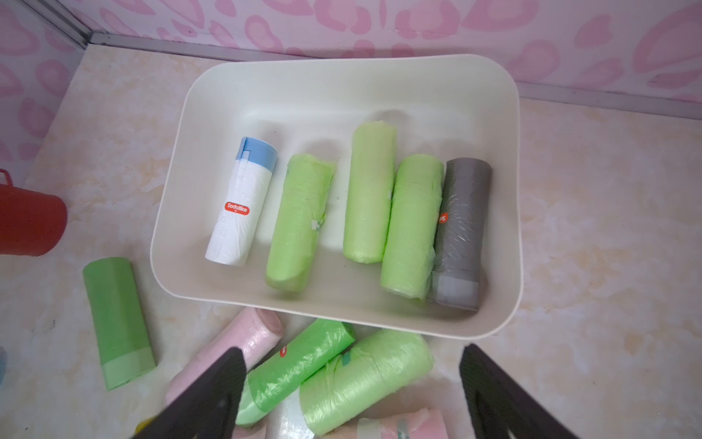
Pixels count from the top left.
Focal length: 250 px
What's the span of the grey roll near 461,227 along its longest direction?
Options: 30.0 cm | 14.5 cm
14.5 cm
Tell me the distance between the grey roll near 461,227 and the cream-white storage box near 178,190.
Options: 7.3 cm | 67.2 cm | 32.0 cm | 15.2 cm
32.0 cm
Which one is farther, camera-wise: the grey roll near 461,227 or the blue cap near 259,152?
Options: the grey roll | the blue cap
the blue cap
